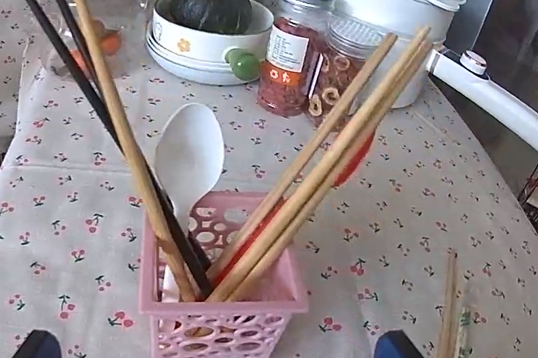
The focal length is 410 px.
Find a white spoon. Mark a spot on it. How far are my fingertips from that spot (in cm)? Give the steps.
Where the fingertips would meet: pixel (214, 331), depth ≈ 13.1 cm
White spoon: pixel (187, 163), depth ≈ 21.2 cm
Forward = object depth − fingertip depth = 21.2 − 13.1 = 8.1 cm
Right of the fingertips ≈ -1.5 cm
Down from the fingertips ≈ -6.6 cm
Straight-line distance = √(forward² + right² + down²) = √(8.1² + (-1.5)² + (-6.6)²) = 10.6 cm
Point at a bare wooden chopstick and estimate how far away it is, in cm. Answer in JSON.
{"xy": [380, 51], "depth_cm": 18.6}
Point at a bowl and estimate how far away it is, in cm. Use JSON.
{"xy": [179, 39], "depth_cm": 42.4}
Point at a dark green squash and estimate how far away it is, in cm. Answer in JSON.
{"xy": [206, 3], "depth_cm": 42.5}
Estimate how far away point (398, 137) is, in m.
0.464
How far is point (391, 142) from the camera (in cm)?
45.5
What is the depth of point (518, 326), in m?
0.300
